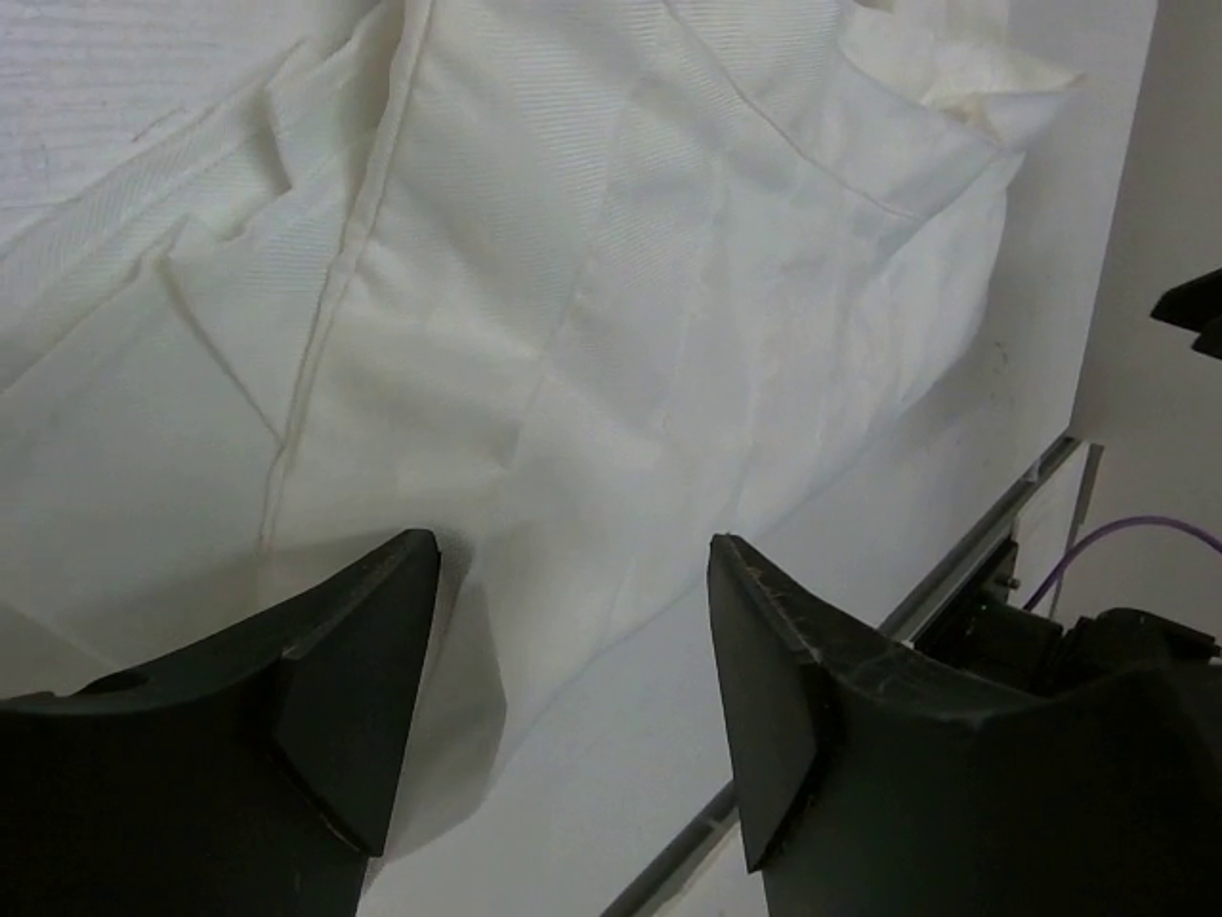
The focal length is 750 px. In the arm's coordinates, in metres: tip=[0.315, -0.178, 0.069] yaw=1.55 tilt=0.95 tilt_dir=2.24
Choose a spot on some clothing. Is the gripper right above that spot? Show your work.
Clothing: at (631, 251)
Going straight down, the gripper lands at: (453, 500)
Offset right in the image ≈ 0.048 m
Offset up in the image ≈ 0.054 m
Image right, in the arm's axes = (cos(yaw), sin(yaw)) = (cos(1.55), sin(1.55)) = (0.021, 1.000)
Image up, in the arm's axes = (-sin(yaw), cos(yaw)) = (-1.000, 0.021)
Move = offset right × image right + offset up × image up = 0.048 × (0.021, 1.000) + 0.054 × (-1.000, 0.021) = (-0.053, 0.049) m
Goal = tip + move = (0.315, -0.178) + (-0.053, 0.049) = (0.262, -0.129) m
Distance to move = √((-0.053)² + 0.049²) = 0.072 m
Lined up (within 0.02 m)? 0.072 ≥ 0.02, so no
